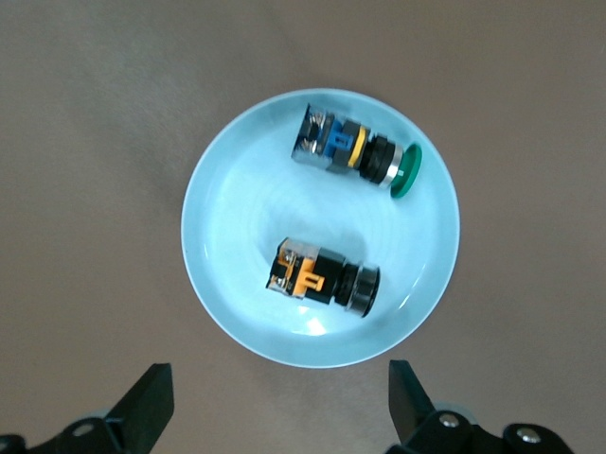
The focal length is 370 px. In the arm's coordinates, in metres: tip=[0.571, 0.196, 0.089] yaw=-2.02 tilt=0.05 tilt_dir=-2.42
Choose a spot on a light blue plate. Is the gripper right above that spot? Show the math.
Light blue plate: at (251, 198)
Going straight down, the gripper lands at: (284, 303)
Error right in the picture ≈ -0.022 m
Error up in the picture ≈ 0.075 m
Picture right, in the arm's axes = (cos(yaw), sin(yaw)) = (cos(-2.02), sin(-2.02)) = (-0.434, -0.901)
Picture up, in the arm's axes = (-sin(yaw), cos(yaw)) = (0.901, -0.434)
Move = error right * picture right + error up * picture up = -0.022 * (-0.434, -0.901) + 0.075 * (0.901, -0.434) = (0.077, -0.013) m
New position = tip + move = (0.571, 0.196) + (0.077, -0.013) = (0.648, 0.183) m
Distance to move = sqrt(0.077^2 + (-0.013)^2) = 0.078 m
Lined up (within 0.02 m)? 0.078 >= 0.02, so no
